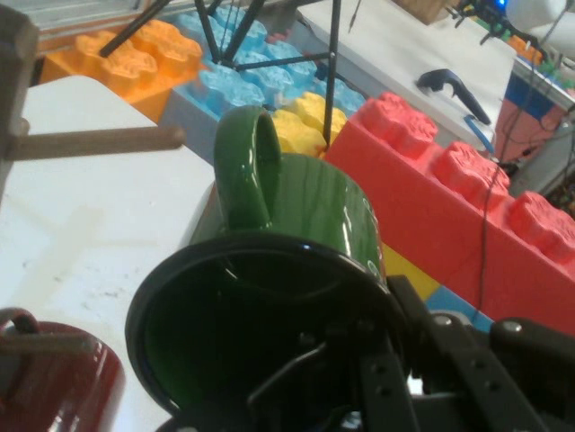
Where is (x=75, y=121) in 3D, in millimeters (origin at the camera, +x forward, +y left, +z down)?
(643, 249, -110)

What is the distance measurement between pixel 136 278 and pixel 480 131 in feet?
3.89

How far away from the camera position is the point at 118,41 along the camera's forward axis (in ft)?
2.95

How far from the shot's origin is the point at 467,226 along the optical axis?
0.94 metres

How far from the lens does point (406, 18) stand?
6.915 ft

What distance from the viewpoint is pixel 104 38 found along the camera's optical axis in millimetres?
948

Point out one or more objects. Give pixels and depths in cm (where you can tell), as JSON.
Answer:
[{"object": "red mug", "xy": [49, 379], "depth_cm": 28.1}, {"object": "green mug", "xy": [296, 226]}]

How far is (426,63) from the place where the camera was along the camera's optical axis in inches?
69.91

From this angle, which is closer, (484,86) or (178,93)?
(178,93)

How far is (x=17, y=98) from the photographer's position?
0.17 metres

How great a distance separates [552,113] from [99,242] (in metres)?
2.89

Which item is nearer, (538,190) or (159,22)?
(159,22)

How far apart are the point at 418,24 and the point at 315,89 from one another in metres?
0.97

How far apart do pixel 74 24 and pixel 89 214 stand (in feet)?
1.65

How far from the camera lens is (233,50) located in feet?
3.65

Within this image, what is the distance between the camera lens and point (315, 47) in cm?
150.2

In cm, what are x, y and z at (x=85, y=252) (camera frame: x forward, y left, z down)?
(51.7, 19.1, 3.5)

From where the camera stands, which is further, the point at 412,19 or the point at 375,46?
the point at 412,19
